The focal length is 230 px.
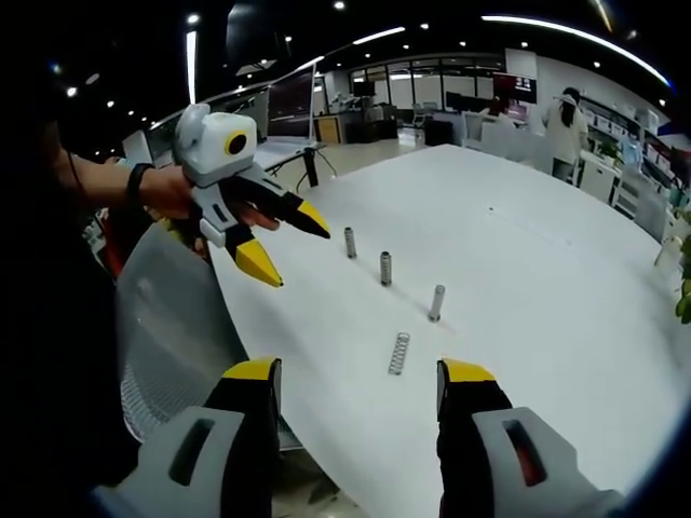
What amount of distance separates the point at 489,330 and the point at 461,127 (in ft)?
14.917

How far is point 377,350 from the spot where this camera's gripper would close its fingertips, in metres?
0.148

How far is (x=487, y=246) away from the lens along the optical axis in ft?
1.258

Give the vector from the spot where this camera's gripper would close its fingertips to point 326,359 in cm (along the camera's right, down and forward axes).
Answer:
(-3.9, 5.7, 13.7)

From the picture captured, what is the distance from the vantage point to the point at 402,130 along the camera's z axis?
184.86 inches

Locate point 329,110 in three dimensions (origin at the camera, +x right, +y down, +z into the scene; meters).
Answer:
(-0.598, -3.659, 4.583)

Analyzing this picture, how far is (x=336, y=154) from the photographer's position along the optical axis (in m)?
3.990

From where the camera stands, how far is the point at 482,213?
47.5cm

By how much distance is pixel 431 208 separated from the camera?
0.511m

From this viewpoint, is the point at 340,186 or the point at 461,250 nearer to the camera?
the point at 461,250

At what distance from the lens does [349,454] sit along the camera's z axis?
170 millimetres

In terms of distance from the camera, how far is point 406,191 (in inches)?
23.56

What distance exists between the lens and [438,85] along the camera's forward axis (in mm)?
4006

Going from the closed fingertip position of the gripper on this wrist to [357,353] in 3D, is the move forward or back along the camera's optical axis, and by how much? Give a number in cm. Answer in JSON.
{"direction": "forward", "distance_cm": 13.9}

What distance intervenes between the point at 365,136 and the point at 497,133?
13.367 ft

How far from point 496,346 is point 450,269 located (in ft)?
0.503

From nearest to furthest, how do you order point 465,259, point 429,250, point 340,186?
point 465,259 < point 429,250 < point 340,186

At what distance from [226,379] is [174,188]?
0.232 meters

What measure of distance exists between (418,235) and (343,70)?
20.319 ft

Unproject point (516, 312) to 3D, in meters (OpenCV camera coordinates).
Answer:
(0.234, 0.072, 0.266)

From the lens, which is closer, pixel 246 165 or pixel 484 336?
pixel 246 165

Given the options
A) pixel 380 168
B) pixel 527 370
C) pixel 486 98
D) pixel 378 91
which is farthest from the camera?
pixel 378 91

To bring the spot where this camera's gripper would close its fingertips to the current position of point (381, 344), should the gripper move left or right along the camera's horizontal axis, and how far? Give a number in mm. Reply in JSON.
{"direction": "right", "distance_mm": 29}

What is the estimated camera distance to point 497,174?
0.680 m

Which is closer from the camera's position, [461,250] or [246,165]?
[246,165]

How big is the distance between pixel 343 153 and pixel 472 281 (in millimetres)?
4228

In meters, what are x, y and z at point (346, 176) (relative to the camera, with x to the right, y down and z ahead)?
(-0.030, -0.299, 0.748)
